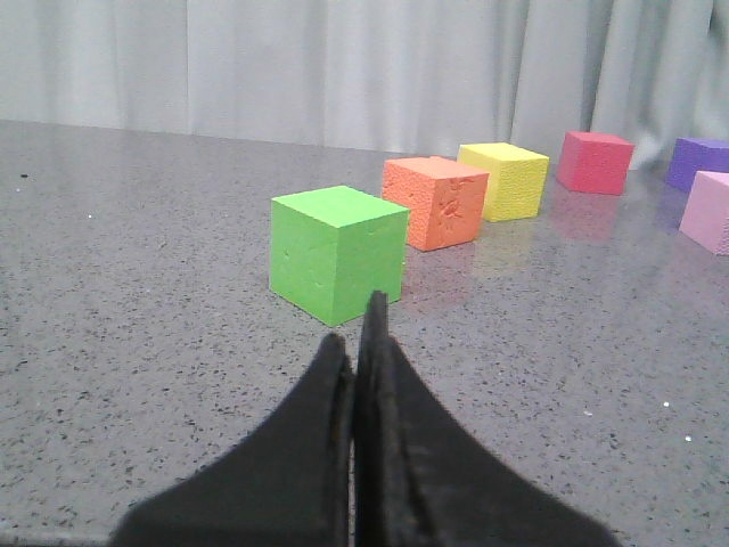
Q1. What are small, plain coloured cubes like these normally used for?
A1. Stacking, building or sorting play

Q2. Please tell me the depth of the green cube at [337, 254] as seen from the camera. Measure in mm.
A2. 304 mm

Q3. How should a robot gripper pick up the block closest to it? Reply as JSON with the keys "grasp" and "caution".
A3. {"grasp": "close the jaws on two opposite flat side faces", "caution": "avoid bumping the neighbouring block"}

Q4. The spot at pixel [620, 516] — depth in mm?
A4. 210 mm

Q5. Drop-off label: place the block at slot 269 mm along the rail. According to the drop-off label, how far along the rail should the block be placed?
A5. 269 mm

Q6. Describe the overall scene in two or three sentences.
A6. Several brightly coloured blocks sit on a dark, speckled, slightly shiny surface, with a pale, curtain-like backdrop behind them. The blocks are green, orange, yellow, red, purple and pink. A dark, pointed gripper reaches in from the bottom of the view.

